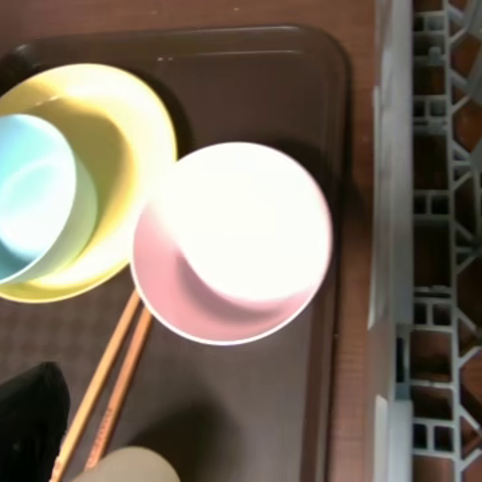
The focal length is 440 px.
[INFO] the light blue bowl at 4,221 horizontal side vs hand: left
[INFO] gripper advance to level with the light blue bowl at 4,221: 23 centimetres
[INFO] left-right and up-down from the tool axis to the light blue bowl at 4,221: 21 centimetres left and 5 centimetres down
